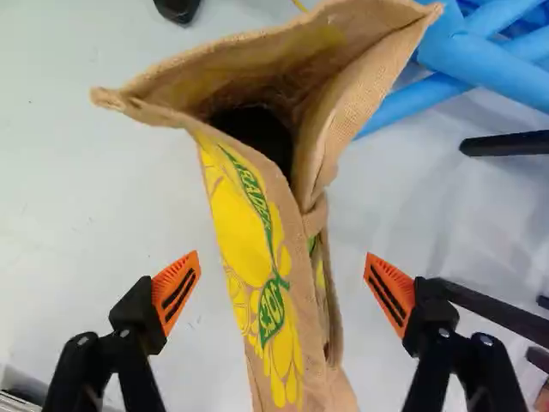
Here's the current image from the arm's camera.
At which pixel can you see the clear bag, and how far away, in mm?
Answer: Can't see any clear bag
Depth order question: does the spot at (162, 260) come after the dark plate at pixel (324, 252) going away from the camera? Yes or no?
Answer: No dark plate visible
